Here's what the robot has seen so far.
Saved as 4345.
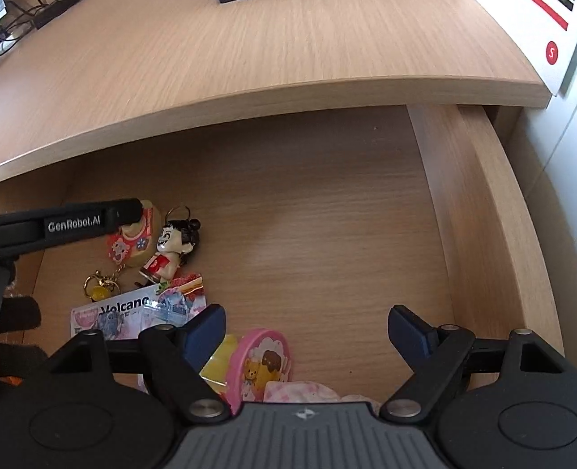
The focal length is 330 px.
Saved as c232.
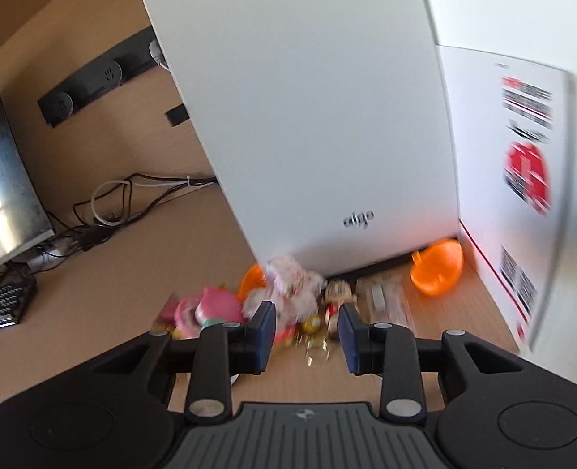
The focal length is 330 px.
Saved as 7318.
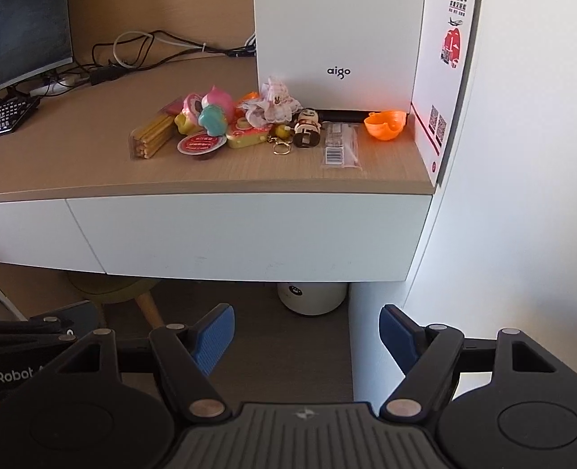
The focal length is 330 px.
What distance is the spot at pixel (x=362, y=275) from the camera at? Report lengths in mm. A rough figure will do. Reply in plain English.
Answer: Looks like 444 millimetres.
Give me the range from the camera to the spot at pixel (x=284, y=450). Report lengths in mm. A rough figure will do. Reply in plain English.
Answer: 46 millimetres, roughly.
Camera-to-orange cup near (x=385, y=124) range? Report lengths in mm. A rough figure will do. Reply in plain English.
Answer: It's roughly 392 millimetres from the lens.
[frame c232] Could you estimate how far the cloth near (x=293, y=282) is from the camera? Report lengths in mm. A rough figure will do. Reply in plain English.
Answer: It's roughly 297 millimetres from the lens.
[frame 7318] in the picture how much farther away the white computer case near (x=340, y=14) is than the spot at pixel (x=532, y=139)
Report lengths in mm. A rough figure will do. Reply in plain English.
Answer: Just about 173 millimetres.
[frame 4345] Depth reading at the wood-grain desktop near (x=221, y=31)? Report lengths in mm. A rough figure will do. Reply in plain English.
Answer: The camera is 194 millimetres from the wood-grain desktop near (x=221, y=31).
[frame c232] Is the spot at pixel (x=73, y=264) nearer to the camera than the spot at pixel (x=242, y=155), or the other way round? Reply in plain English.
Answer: The spot at pixel (x=242, y=155) is the nearer one.
